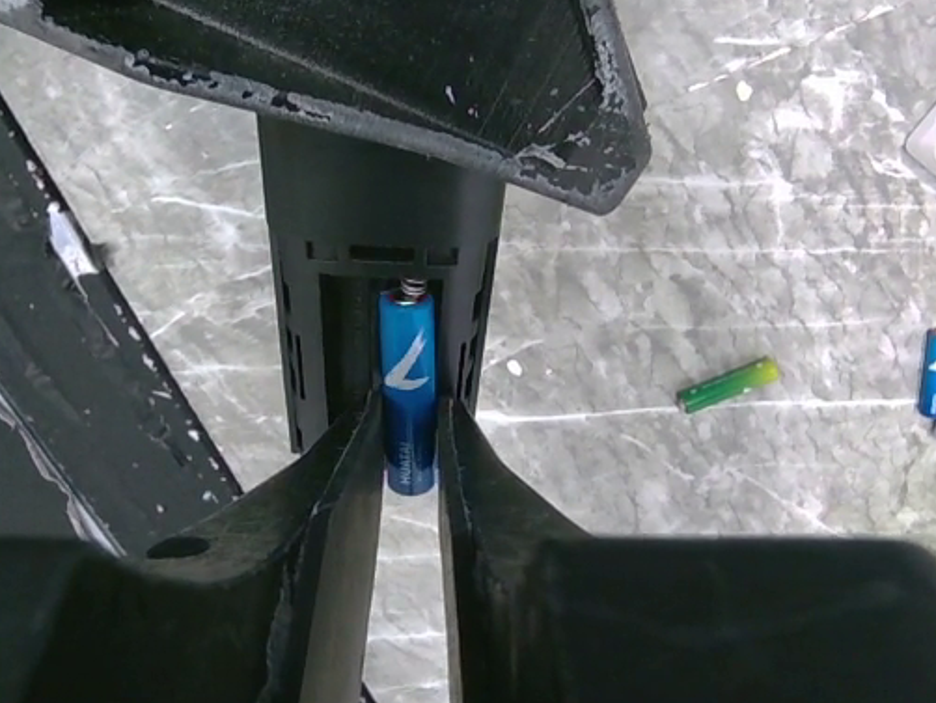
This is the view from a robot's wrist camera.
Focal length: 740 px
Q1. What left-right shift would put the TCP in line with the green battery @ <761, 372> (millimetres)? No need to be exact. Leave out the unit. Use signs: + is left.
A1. -149

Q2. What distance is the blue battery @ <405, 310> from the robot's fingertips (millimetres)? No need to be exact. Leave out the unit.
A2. 27

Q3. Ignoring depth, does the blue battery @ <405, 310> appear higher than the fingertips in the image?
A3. yes

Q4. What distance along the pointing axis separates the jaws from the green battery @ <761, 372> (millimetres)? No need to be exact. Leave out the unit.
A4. 109

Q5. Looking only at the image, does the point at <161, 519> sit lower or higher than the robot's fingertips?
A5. lower

